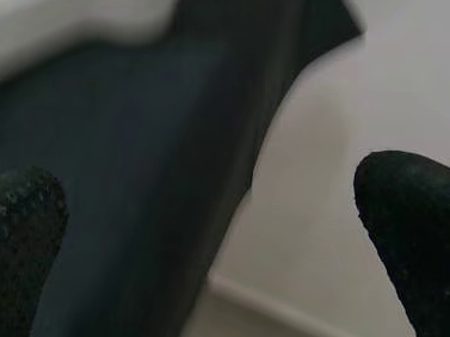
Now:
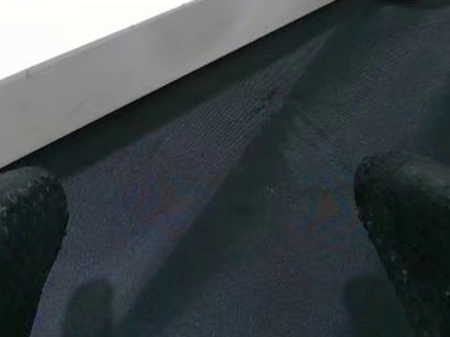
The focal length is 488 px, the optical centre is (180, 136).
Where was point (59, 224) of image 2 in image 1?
on the gripper
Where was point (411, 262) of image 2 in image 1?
on the gripper
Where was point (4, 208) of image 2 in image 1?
on the gripper
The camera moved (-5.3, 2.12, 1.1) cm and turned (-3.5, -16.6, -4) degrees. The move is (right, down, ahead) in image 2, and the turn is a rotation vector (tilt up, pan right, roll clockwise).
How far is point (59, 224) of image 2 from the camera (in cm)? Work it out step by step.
Same point in image 1: it moves with the camera, so can't triangulate
Estimated depth ≈ 9.8 cm
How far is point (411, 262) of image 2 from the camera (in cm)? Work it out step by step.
Same point in image 1: it moves with the camera, so can't triangulate
Estimated depth ≈ 8.0 cm
